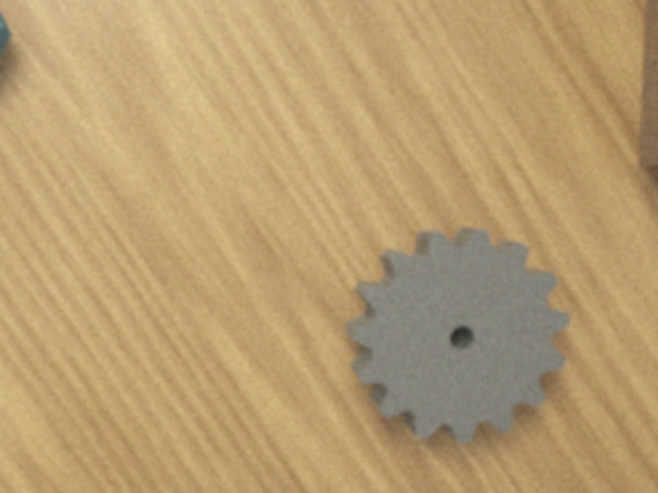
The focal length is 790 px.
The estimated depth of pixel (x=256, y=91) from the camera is 18.7 centimetres.
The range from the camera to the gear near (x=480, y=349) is 18.6 centimetres.
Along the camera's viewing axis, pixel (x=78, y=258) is 18.2 centimetres out.
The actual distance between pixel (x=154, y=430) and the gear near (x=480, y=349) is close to 8.0 centimetres.
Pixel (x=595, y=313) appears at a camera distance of 20.2 centimetres.
